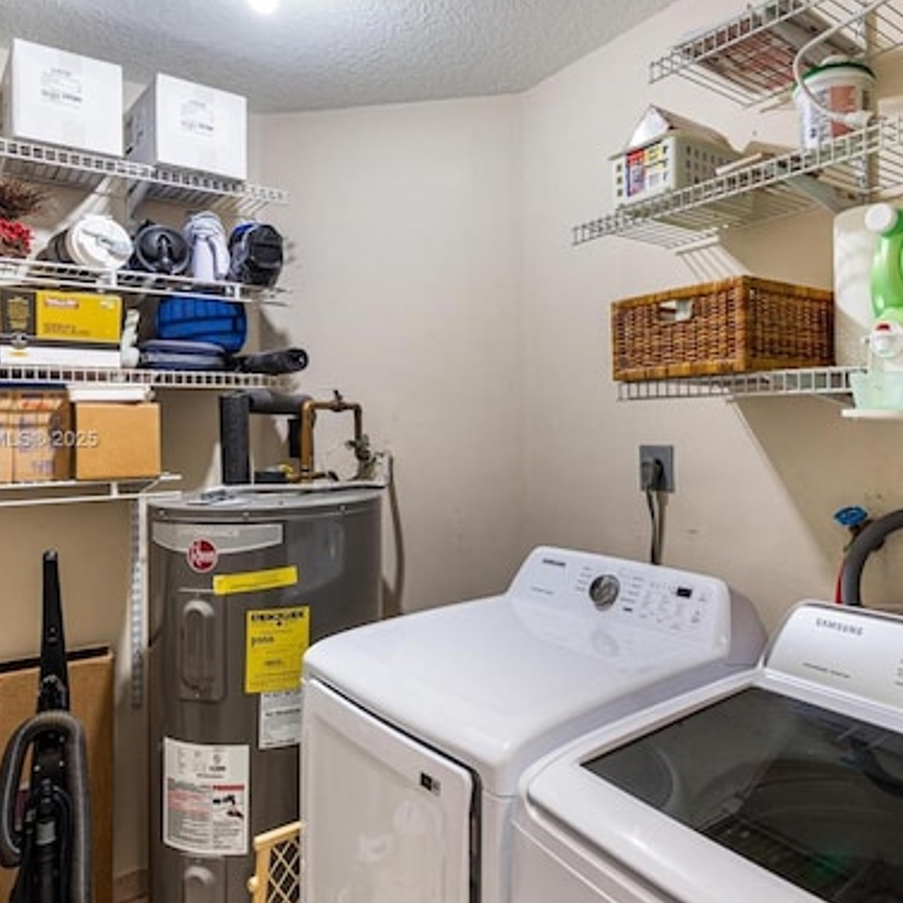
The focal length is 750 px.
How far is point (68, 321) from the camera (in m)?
1.839
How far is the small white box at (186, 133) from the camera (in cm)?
194.2
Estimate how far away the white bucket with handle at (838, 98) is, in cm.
132.6
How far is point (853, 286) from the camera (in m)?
1.305
